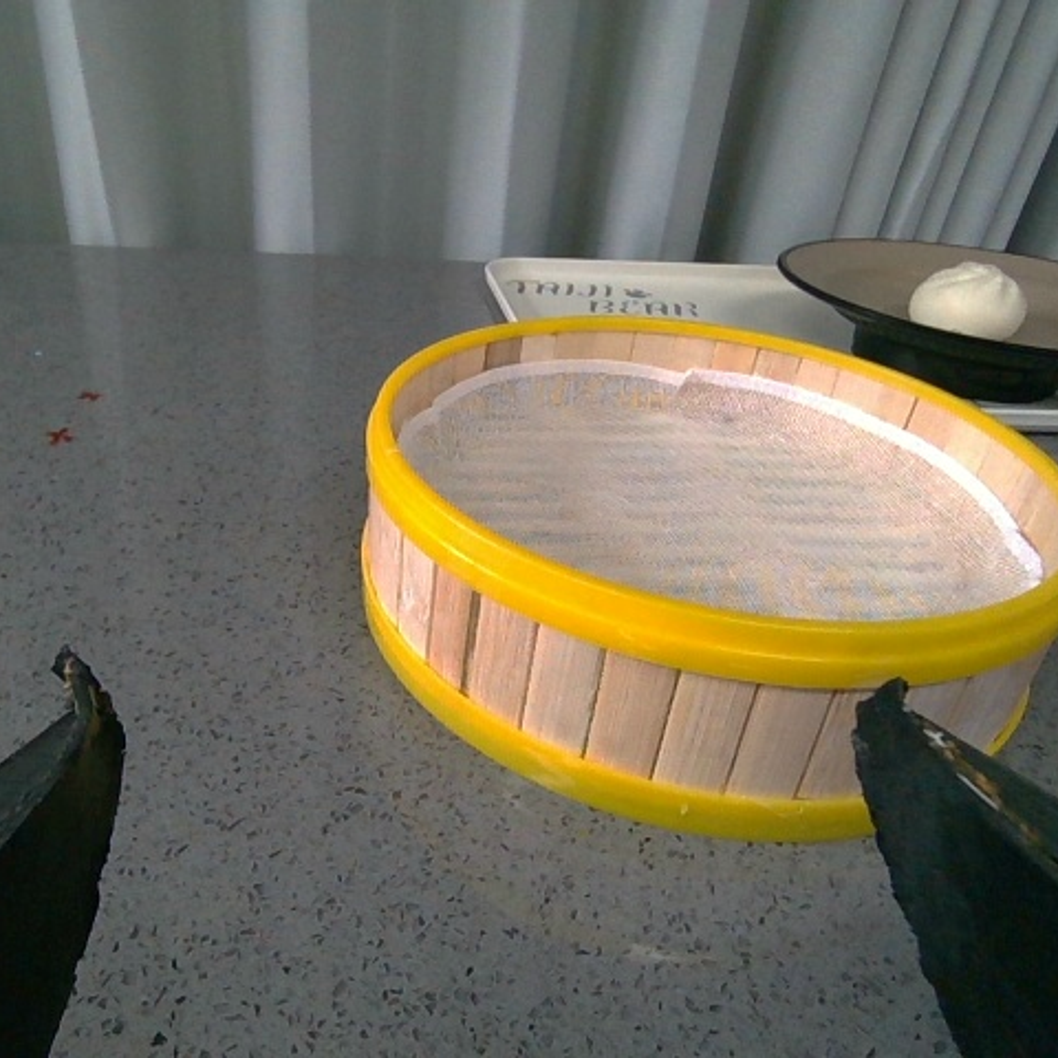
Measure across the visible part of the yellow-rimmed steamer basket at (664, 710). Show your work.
Real span ≈ 18.1 cm
Opposite edges: (369, 512), (1047, 647)
Apparent span = √((1047 − 369)² + (647 − 512)²) = 691 px
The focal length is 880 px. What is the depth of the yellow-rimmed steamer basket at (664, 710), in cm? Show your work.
Depth = focal length × real span ÷ apparent span = 880 × 18.1 ÷ 691 = 23.1 cm
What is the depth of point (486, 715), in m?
0.240
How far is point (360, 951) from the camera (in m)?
0.196
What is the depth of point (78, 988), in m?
0.186
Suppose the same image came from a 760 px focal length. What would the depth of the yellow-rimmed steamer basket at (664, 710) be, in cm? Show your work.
Depth = focal length × real span ÷ apparent span = 760 × 18.1 ÷ 691 = 19.9 cm
